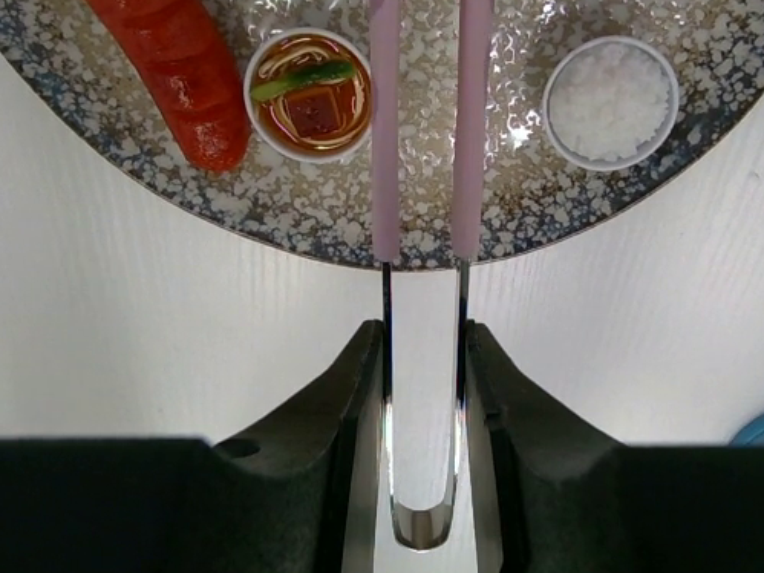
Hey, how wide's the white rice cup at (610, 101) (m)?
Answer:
0.043 meters
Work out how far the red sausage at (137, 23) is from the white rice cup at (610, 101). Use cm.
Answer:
Roughly 14.2 centimeters.
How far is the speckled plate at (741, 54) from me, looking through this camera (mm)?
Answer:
Close to 195 millimeters.
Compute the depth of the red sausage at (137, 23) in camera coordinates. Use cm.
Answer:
17.3 centimeters from the camera.
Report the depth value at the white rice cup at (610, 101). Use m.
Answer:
I'd say 0.181 meters.
